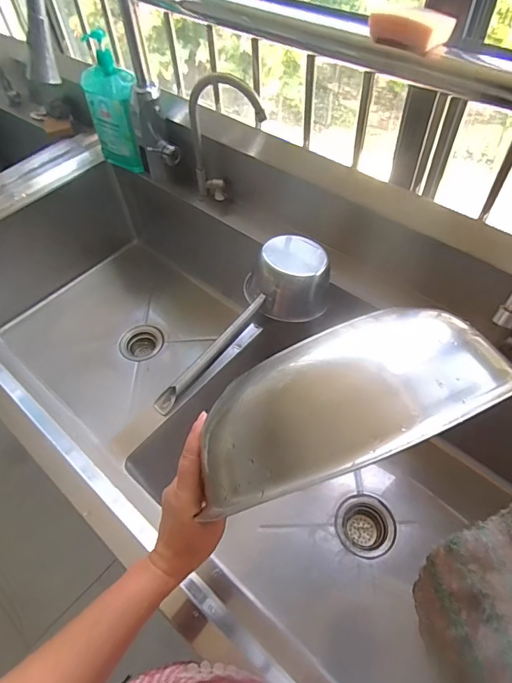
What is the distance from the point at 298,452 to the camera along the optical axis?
288 millimetres

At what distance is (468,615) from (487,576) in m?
0.04

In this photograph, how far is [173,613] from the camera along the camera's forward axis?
0.63 metres

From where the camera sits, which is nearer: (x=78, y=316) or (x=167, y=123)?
(x=167, y=123)

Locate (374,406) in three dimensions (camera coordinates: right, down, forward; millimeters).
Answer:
(75, 41, 270)

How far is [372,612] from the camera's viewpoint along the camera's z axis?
95.0 centimetres

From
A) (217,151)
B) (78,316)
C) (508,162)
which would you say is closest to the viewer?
(508,162)

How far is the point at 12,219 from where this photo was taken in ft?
3.27

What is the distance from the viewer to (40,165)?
1103 mm

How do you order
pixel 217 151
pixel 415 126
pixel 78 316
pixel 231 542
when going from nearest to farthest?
pixel 415 126, pixel 217 151, pixel 231 542, pixel 78 316

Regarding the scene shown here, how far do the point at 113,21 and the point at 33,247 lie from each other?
575 millimetres

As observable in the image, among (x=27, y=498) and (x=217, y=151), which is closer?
(x=217, y=151)

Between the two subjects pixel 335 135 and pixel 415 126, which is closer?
pixel 415 126

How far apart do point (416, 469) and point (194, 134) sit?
87.3cm

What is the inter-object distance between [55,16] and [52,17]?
0.04 m

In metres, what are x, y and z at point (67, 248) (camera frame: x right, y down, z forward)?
(-0.500, -0.247, 1.135)

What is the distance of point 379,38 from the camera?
594mm

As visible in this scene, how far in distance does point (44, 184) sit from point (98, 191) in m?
0.13

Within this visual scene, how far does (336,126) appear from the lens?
83.3cm

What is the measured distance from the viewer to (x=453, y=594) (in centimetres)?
37.3

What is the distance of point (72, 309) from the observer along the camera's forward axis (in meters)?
1.21

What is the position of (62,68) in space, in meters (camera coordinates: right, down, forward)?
(-0.575, -0.811, 1.271)

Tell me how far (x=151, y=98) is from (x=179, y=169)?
6.34 inches
